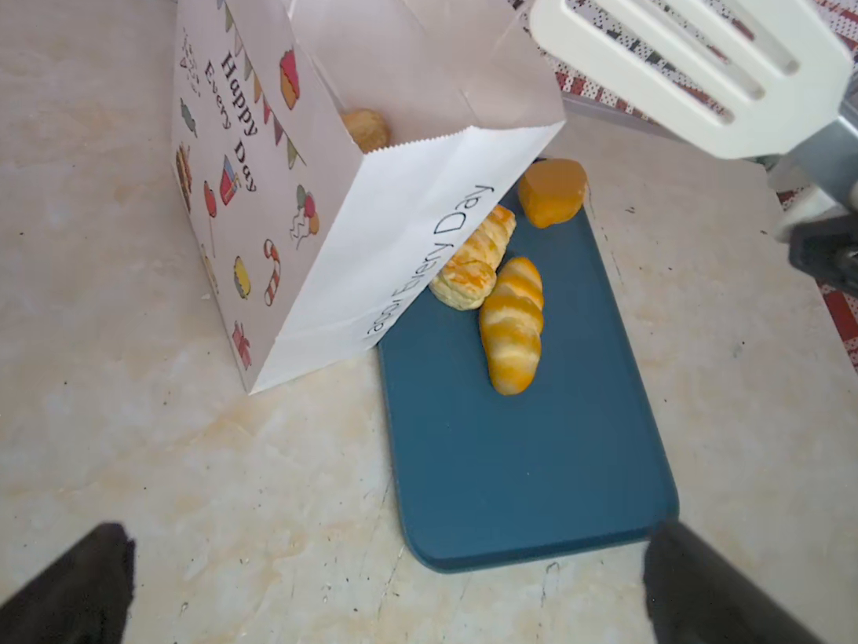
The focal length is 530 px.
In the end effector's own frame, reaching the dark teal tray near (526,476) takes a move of 12.0 cm right, 27.0 cm down and 25.8 cm forward.
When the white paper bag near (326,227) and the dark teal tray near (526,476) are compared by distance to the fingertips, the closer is the white paper bag.
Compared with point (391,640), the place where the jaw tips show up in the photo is higher.
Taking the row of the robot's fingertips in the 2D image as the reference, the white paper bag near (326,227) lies above it.
